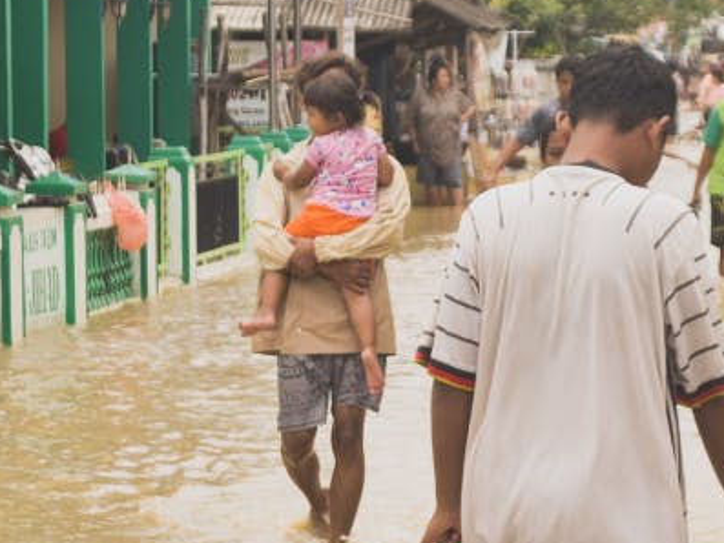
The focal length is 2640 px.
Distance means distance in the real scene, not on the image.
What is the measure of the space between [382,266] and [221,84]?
65.0 ft

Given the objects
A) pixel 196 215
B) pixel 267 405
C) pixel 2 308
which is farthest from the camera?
pixel 196 215

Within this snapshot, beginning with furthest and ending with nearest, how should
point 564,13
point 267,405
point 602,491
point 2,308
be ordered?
1. point 564,13
2. point 2,308
3. point 267,405
4. point 602,491

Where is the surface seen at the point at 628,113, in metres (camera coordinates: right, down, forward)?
(0.52, -0.31, 5.10)

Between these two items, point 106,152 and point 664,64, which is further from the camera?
point 106,152

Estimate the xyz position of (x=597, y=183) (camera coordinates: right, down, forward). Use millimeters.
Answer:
(445, -168, 4985)

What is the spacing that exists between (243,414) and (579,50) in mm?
53920

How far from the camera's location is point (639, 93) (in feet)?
16.8

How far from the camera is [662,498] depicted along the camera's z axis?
16.3ft

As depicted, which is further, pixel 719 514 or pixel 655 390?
pixel 719 514

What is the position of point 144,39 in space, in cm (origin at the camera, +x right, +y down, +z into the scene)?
(-200, -215, 2450)

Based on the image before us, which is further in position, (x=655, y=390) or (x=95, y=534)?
(x=95, y=534)

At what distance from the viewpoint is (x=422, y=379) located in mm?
13988

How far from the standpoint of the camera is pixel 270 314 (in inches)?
355

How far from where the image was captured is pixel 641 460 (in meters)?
4.95

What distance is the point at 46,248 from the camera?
16.2 meters

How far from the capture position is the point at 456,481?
518cm

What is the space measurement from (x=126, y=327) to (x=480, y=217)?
38.9 ft

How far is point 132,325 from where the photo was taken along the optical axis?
55.4 ft

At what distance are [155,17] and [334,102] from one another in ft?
55.7

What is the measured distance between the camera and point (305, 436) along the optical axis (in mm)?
9017

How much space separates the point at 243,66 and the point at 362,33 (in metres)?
4.09

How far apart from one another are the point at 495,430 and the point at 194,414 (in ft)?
25.4
